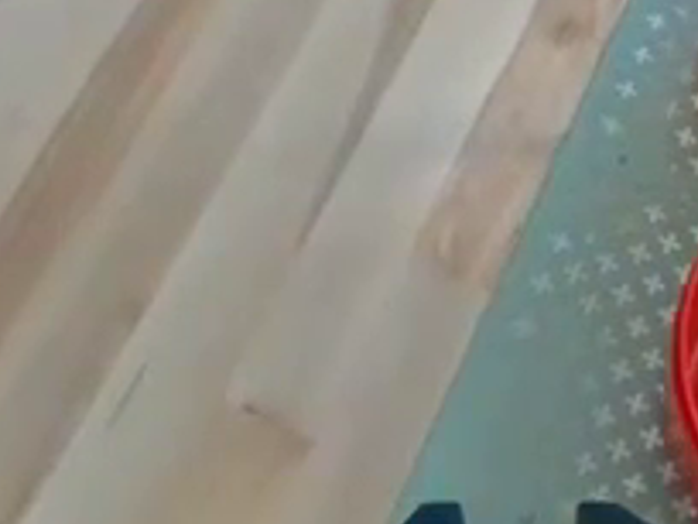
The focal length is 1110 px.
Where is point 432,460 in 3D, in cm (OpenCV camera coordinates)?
(2.4, 5.7, 31.7)

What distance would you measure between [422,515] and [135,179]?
1.382 ft

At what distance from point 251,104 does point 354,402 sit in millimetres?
152

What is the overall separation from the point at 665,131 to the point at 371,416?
171 mm

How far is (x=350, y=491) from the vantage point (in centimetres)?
44.7

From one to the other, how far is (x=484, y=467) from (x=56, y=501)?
0.200 m

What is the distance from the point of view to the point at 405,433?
45.8cm

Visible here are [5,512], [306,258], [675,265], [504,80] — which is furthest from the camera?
[504,80]

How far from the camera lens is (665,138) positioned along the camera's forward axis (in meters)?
0.368

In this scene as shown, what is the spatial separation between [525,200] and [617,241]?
16.2cm

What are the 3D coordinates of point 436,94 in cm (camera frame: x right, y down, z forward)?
(4.2, -7.8, 53.4)

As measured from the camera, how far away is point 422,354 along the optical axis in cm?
47.5

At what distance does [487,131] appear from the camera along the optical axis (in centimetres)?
52.6

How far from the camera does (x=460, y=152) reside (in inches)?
20.50

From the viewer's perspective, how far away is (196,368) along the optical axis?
468 millimetres

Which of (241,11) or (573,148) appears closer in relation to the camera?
(573,148)

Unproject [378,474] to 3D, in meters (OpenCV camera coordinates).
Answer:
(0.012, 0.087, 0.450)

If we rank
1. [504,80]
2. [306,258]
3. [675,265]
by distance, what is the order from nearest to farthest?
[675,265] → [306,258] → [504,80]

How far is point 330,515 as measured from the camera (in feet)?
1.451

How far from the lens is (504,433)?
0.321 metres

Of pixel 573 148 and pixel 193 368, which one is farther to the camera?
pixel 193 368

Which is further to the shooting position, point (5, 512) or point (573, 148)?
point (5, 512)

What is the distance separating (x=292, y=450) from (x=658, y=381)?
0.573 ft
